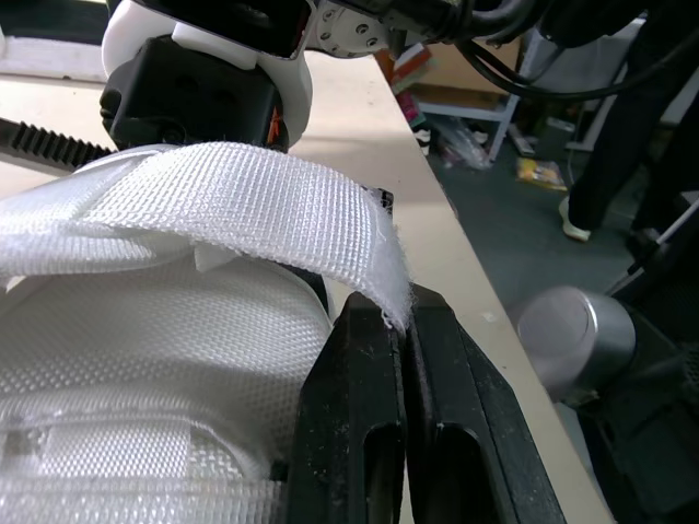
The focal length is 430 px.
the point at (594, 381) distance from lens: 32 cm
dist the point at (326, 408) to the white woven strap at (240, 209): 3 cm
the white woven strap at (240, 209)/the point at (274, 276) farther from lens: the point at (274, 276)
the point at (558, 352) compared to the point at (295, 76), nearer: the point at (295, 76)
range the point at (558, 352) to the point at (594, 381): 3 cm
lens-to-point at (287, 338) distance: 9 cm
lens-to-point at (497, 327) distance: 18 cm
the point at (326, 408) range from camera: 6 cm
